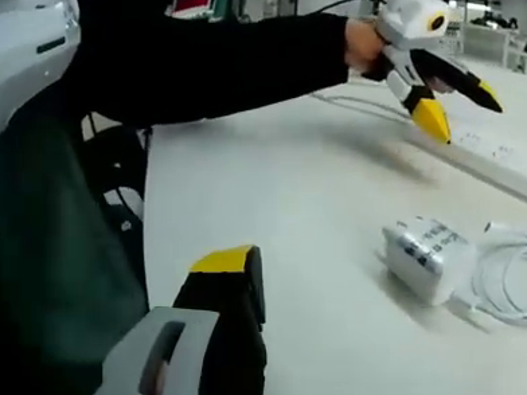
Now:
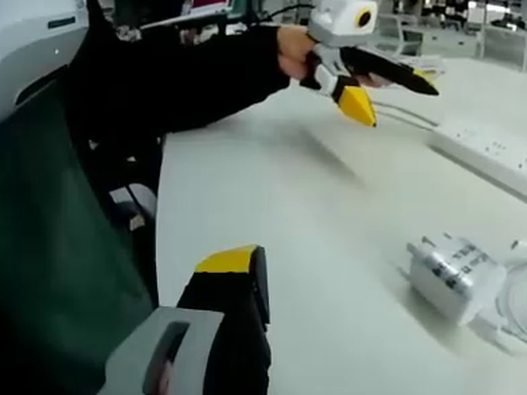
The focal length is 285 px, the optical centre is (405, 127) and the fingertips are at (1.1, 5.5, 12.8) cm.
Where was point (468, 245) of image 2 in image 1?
[439, 225]
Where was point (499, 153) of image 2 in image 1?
[472, 143]
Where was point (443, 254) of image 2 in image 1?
[415, 234]
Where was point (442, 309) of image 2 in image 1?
[417, 289]
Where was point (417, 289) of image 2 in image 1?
[393, 271]
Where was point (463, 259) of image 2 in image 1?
[434, 239]
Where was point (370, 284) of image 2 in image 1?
[348, 268]
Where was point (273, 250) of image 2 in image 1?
[264, 247]
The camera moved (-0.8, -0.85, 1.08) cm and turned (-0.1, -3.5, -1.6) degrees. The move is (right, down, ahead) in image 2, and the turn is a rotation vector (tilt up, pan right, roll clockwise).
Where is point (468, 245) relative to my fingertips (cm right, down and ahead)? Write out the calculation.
Same point in image 1: (439, 225)
Lens distortion: too large to triangulate
Estimated depth ≈ 15.5 cm
Right of the camera ≈ 3.7 cm
Down from the camera ≈ 7.0 cm
Offset = (right, down, depth) - fingertips = (3.7, 7.0, 15.5) - (1.1, 5.5, 12.8) = (2.6, 1.5, 2.7) cm
Between the fingers? no
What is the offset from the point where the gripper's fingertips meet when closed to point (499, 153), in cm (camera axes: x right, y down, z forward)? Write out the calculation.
Same point in image 1: (472, 143)
Lens distortion: small
Without the rotation = (472, 143) rotated by (0.1, 3.5, 1.6) degrees = (490, 145)
Parallax in x = 490 - 499 = -9 px, too small to triangulate
Estimated depth ≈ 30.2 cm
Right of the camera ≈ 10.4 cm
Down from the camera ≈ 2.9 cm
Offset = (right, down, depth) - fingertips = (10.4, 2.9, 30.2) - (1.1, 5.5, 12.8) = (9.3, -2.6, 17.4) cm
Between the fingers? no
